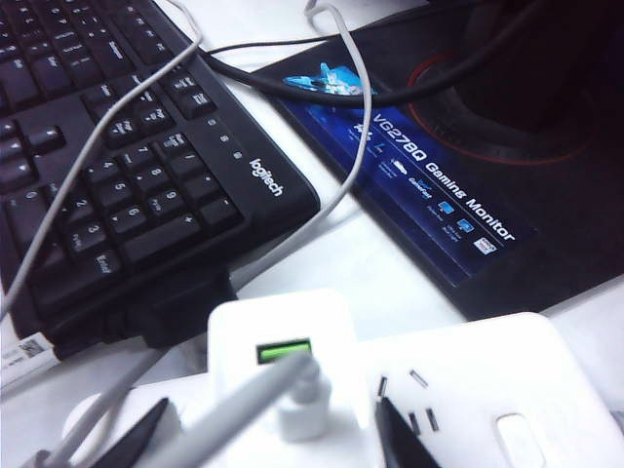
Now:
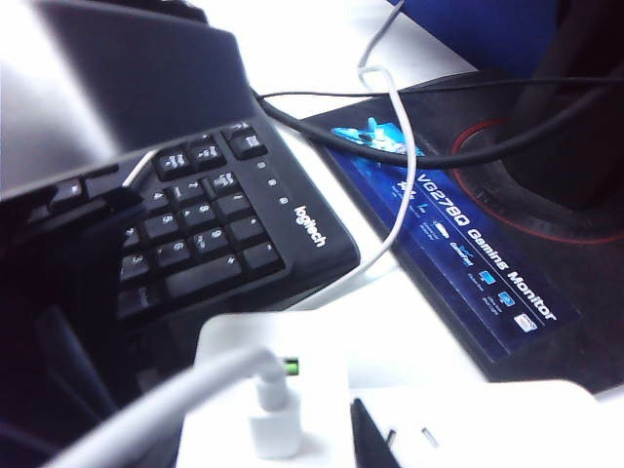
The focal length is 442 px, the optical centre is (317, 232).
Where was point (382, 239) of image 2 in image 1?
[341, 182]
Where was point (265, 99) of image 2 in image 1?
[212, 56]
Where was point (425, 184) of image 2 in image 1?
[381, 124]
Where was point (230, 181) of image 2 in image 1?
[181, 142]
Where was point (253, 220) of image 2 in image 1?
[208, 178]
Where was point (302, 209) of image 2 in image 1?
[257, 161]
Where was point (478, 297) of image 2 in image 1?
[438, 228]
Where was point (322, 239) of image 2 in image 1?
[279, 188]
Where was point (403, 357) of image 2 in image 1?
[369, 292]
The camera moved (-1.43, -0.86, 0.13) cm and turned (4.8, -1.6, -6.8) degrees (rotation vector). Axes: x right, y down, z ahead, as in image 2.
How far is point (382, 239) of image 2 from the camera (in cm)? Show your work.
Same point in image 1: (341, 182)
Lens distortion: small
Corrected for the turn = (341, 182) rotated by (-4.8, 1.6, 6.8) degrees = (357, 223)
Parallax in x = 357 - 382 = -25 px
Pixels from centre = 357 - 317 = 40 px
Depth = (focal length * move right - pixels from centre * move ahead) / parallax = (442 * (-1.43) - 40 * 0.13) / (-25) = (-632.06 - 5.2) / (-25) = -637.26 / (-25) = 25.5 cm
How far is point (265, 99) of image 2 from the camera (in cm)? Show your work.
Same point in image 1: (212, 56)
Lens distortion: small
Corrected for the turn = (212, 56) rotated by (-4.8, 1.6, 6.8) degrees = (246, 88)
Parallax in x = 246 - 265 = -19 px
Pixels from centre = 246 - 317 = -71 px
Depth = (focal length * move right - pixels from centre * move ahead) / parallax = (442 * (-1.43) - (-71) * 0.13) / (-19) = (-632.06 - (-9.23)) / (-19) = -622.83 / (-19) = 32.8 cm
